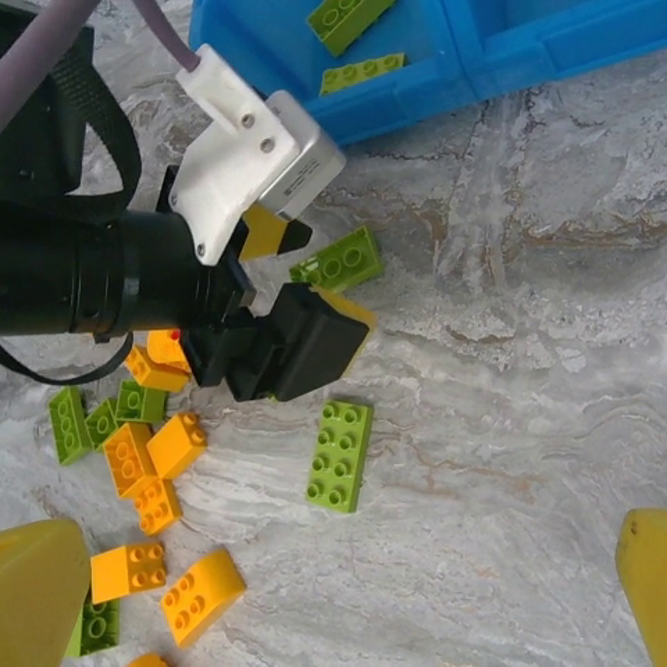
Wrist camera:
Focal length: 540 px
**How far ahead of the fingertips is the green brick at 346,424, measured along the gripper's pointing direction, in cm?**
20.6 centimeters

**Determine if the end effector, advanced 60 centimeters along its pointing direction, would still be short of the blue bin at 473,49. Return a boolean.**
false

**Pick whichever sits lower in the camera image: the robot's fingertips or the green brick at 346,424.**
the robot's fingertips

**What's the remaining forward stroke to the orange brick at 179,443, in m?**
0.249 meters

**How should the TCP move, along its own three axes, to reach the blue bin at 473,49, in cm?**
6.6 centimeters to the right, 8.7 centimeters up, 25.0 centimeters forward

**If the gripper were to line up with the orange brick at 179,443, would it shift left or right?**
left

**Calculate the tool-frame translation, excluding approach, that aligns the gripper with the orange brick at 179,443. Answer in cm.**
12.0 centimeters to the left, 16.5 centimeters down

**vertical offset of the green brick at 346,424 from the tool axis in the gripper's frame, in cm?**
11.9 centimeters down

